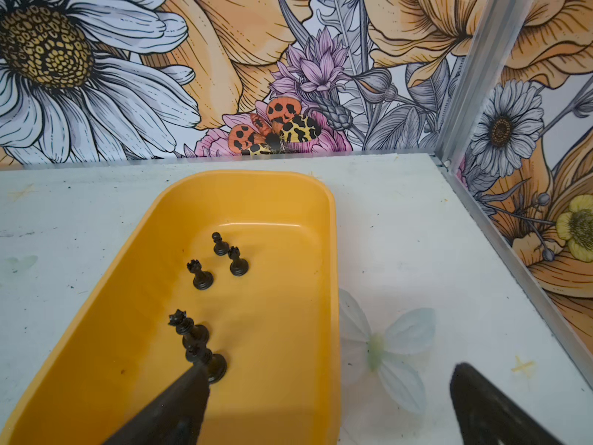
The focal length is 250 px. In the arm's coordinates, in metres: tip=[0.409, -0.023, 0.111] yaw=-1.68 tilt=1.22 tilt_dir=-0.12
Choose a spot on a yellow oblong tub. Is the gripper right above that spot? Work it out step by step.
Yellow oblong tub: at (251, 180)
Where the gripper would land: (325, 405)
Offset right in the image ≈ -0.080 m
Offset up in the image ≈ 0.190 m
Image right, in the arm's axes = (cos(yaw), sin(yaw)) = (cos(-1.68), sin(-1.68)) = (-0.109, -0.994)
Image up, in the arm's axes = (-sin(yaw), cos(yaw)) = (0.994, -0.109)
Move = offset right · image right + offset up · image up = -0.080 · (-0.109, -0.994) + 0.190 · (0.994, -0.109) = (0.198, 0.059) m
New position = tip + move = (0.409, -0.023) + (0.198, 0.059) = (0.607, 0.036) m
Length of the move = √(0.198² + 0.059²) = 0.207 m
Lined up (within 0.02 m)? 0.207 ≥ 0.02, so no
